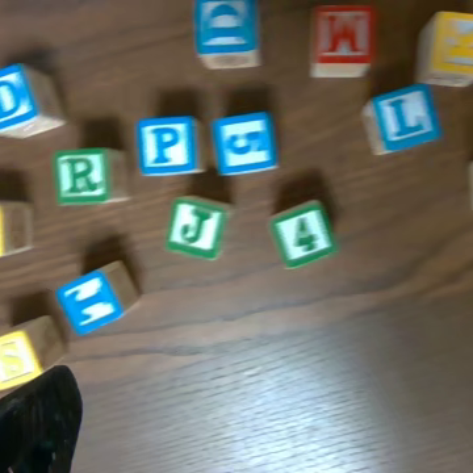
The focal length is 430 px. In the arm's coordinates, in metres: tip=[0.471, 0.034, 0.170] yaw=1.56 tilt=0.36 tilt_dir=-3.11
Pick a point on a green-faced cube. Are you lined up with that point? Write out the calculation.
Green-faced cube: at (302, 231)
Where the gripper would land: (288, 271)
Gap right in the picture ~ 0.009 m
Gap up in the picture ~ 0.027 m
Picture right, in the arm's axes = (cos(yaw), sin(yaw)) = (cos(1.56), sin(1.56)) = (0.011, 1.000)
Picture up, in the arm's axes = (-sin(yaw), cos(yaw)) = (-1.000, 0.011)
Move = gap right * picture right + gap up * picture up = 0.009 * (0.011, 1.000) + 0.027 * (-1.000, 0.011) = (-0.027, 0.009) m
Target = tip + move = (0.471, 0.034) + (-0.027, 0.009) = (0.444, 0.043) m
Distance to move = sqrt((-0.027)**2 + 0.009**2) = 0.028 m
Lined up (within 0.02 m)? 0.028 >= 0.02, so no
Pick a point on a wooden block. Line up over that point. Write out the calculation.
Wooden block: at (19, 354)
Where the gripper would land: (288, 271)
Gap right in the picture ~ -0.159 m
Gap up in the picture ~ -0.046 m
Picture right, in the arm's axes = (cos(yaw), sin(yaw)) = (cos(1.56), sin(1.56)) = (0.011, 1.000)
Picture up, in the arm's axes = (-sin(yaw), cos(yaw)) = (-1.000, 0.011)
Move = gap right * picture right + gap up * picture up = -0.159 * (0.011, 1.000) + (-0.046) * (-1.000, 0.011) = (0.044, -0.160) m
Target = tip + move = (0.471, 0.034) + (0.044, -0.160) = (0.515, -0.126) m
Distance to move = sqrt(0.044**2 + (-0.160)**2) = 0.166 m
Lined up to begin with (within 0.02 m)? 0.166 >= 0.02, so no
